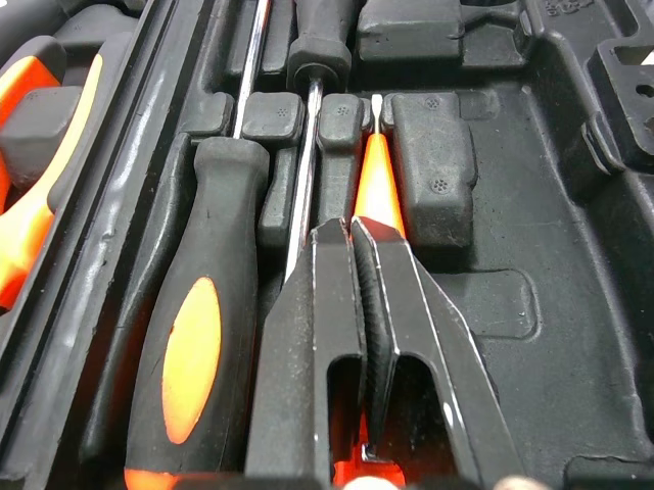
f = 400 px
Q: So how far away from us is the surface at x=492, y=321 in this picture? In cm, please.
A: 9.9 cm.
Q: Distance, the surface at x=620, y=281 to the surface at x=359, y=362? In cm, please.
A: 7.9 cm.
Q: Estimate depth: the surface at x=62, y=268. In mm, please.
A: 93 mm.
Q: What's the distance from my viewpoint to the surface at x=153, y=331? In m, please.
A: 0.086 m.
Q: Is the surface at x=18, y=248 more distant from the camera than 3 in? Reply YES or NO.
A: YES.
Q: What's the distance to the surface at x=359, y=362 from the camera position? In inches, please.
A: 2.2 in.
